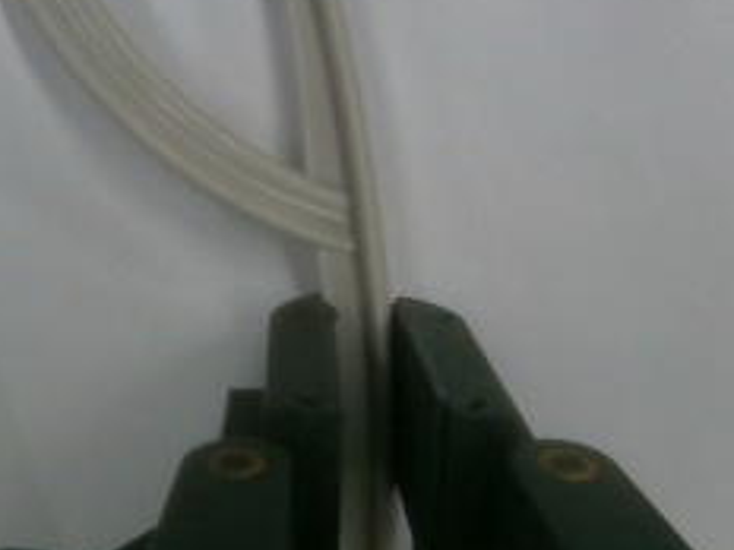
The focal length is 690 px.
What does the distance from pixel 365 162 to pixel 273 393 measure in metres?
0.043

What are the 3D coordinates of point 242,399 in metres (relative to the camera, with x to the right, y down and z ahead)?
(-0.015, 0.015, 0.079)

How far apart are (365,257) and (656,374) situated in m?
0.059

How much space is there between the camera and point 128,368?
102mm

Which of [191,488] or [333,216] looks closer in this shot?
[191,488]

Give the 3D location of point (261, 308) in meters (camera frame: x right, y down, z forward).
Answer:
(-0.017, 0.005, 0.107)

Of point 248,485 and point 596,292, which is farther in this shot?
point 596,292

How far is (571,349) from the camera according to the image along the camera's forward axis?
11.7cm

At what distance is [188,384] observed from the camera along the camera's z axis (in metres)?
0.103

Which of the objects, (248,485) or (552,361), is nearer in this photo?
(248,485)

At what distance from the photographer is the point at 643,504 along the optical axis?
6.4 cm

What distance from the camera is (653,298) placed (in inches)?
4.74

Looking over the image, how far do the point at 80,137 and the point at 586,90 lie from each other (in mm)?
84

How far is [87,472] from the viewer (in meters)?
0.099

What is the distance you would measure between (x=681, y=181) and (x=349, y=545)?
0.272ft

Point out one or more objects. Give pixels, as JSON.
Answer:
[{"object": "hanger", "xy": [355, 226]}]

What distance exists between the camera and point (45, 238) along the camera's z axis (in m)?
0.101

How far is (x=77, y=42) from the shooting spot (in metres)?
0.102
